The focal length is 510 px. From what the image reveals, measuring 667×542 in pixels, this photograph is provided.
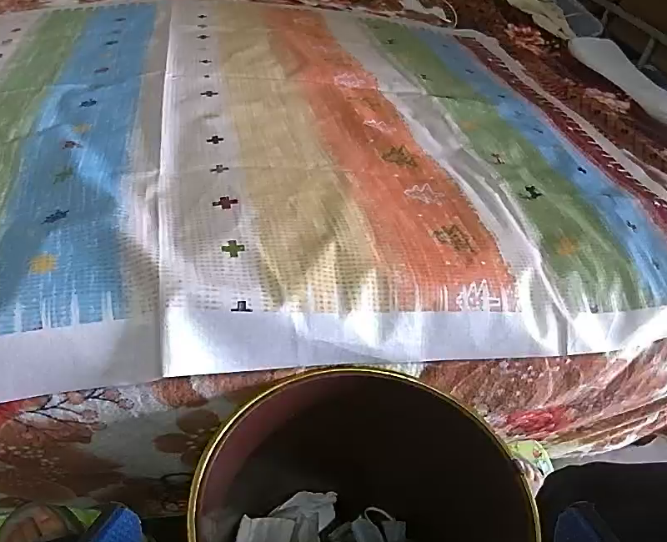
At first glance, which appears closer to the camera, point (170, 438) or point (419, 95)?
point (170, 438)

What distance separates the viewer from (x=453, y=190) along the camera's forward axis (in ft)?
1.678

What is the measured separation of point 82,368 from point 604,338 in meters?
0.456

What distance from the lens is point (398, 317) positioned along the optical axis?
38.2 centimetres

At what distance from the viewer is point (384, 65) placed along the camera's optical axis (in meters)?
0.774

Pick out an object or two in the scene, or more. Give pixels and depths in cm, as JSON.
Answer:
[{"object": "striped sheet", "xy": [215, 168], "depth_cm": 45.3}]

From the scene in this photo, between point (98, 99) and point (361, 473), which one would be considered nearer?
point (361, 473)

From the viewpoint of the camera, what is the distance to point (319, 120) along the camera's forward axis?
57.0 centimetres

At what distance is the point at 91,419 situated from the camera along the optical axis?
0.331 meters

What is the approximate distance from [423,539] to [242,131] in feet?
1.482

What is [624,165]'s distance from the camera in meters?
0.702

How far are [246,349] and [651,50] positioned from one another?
131.0 centimetres

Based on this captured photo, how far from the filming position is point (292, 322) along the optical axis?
347mm

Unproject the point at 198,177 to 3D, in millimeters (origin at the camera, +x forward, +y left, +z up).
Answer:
(439, 118, 86)

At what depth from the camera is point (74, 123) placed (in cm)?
48.6

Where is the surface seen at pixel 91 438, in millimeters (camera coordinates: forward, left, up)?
(346, 188, -121)

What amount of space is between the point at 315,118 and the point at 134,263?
0.310m

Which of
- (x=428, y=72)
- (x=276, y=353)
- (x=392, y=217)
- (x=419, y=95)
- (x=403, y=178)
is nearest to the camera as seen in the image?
(x=276, y=353)
